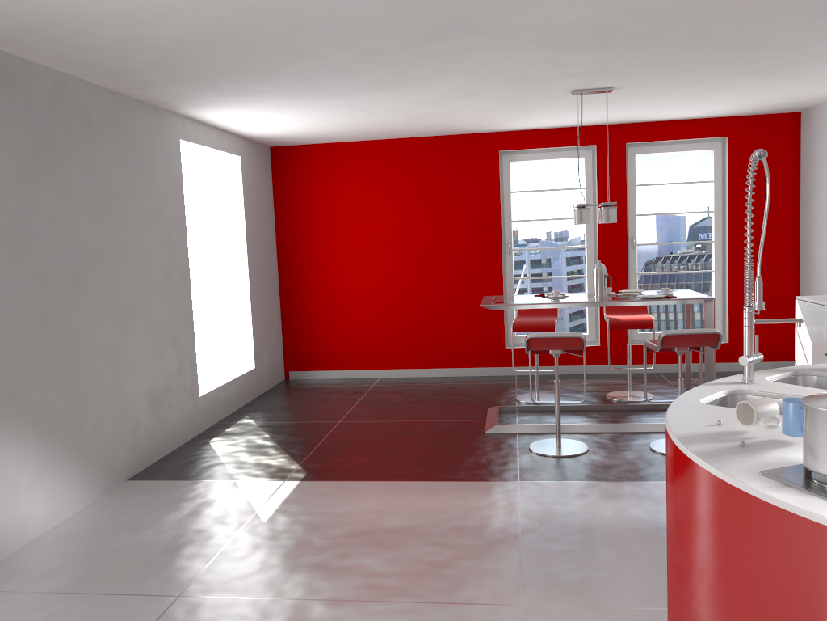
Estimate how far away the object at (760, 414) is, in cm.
221.1
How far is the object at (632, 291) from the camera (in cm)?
590.1
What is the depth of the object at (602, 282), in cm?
565.0
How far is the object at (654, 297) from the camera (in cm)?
538.1
